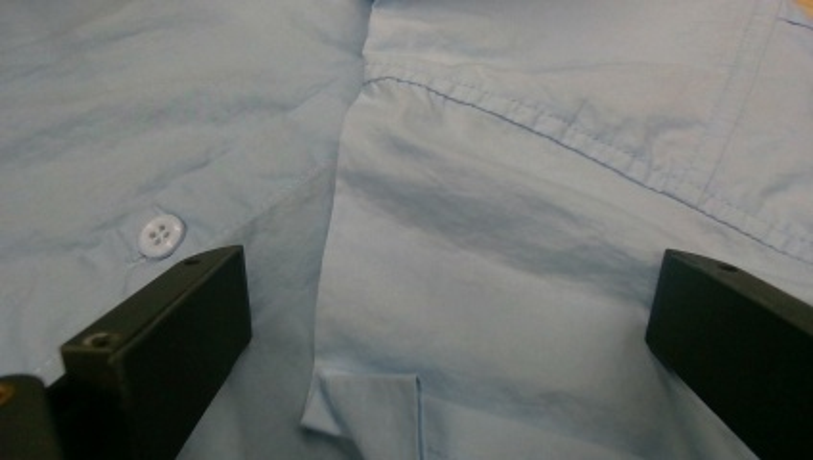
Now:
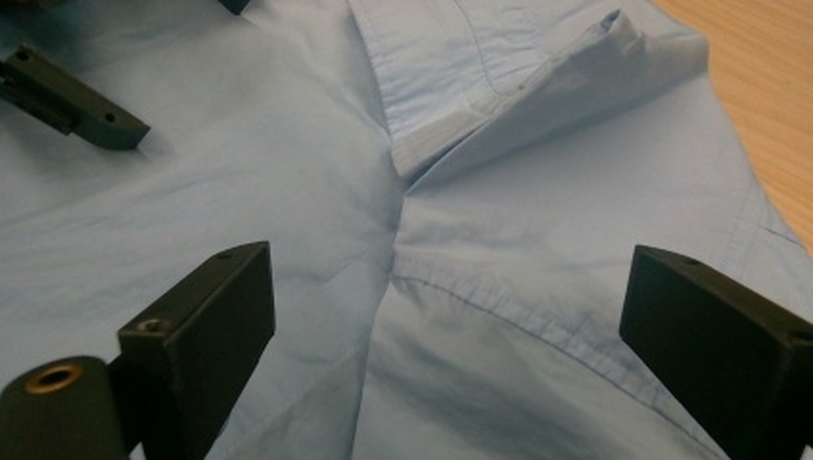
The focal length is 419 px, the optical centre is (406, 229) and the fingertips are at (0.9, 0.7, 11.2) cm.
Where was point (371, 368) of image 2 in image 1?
[342, 174]
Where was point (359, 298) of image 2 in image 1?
[329, 119]
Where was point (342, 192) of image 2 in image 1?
[309, 32]
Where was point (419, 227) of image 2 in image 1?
[390, 33]
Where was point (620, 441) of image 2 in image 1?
[628, 222]
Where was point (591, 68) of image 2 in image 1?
out of view
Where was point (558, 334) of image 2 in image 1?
[553, 124]
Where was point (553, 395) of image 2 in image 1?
[550, 183]
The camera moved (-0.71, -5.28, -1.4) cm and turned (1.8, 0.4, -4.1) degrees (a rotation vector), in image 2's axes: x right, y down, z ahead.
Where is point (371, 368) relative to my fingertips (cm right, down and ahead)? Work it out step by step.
In image 1: (342, 174)
Lens distortion: small
Without the rotation = (342, 174) rotated by (-1.8, -0.4, 4.1) degrees = (343, 183)
Disparity in y = 183 - 368 = -185 px
Pixels from centre = 183 - 229 = -46 px
Depth = (focal length × move down - pixels from centre × move ahead) / disparity = (419 × (-5.28) - (-46) × (-1.4)) / (-185) = (-2212.32 - 64.4) / (-185) = -2276.72 / (-185) = 12.3 cm
Right of the camera = (x - centre x) × depth / focal length = (371 - 406) × 12.3 / 419 = -1.0 cm
Down from the camera = (y - centre y) × depth / focal length = (368 - 229) × 12.3 / 419 = 4.1 cm
Offset = (right, down, depth) - fingertips = (-1.0, 4.1, 12.3) - (0.9, 0.7, 11.2) = (-1.9, 3.4, 1.1) cm
Between the fingers? no
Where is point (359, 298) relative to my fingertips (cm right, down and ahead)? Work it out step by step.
In image 1: (329, 119)
Lens distortion: small
Without the rotation = (329, 119) rotated by (-1.8, -0.4, 4.1) degrees = (334, 128)
Disparity in y = 128 - 298 = -170 px
Pixels from centre = 128 - 229 = -101 px
Depth = (focal length × move down - pixels from centre × move ahead) / disparity = (419 × (-5.28) - (-101) × (-1.4)) / (-170) = (-2212.32 - 141.4) / (-170) = -2353.72 / (-170) = 13.8 cm
Right of the camera = (x - centre x) × depth / focal length = (359 - 406) × 13.8 / 419 = -1.5 cm
Down from the camera = (y - centre y) × depth / focal length = (298 - 229) × 13.8 / 419 = 2.3 cm
Offset = (right, down, depth) - fingertips = (-1.5, 2.3, 13.8) - (0.9, 0.7, 11.2) = (-2.4, 1.6, 2.6) cm
Between the fingers? no
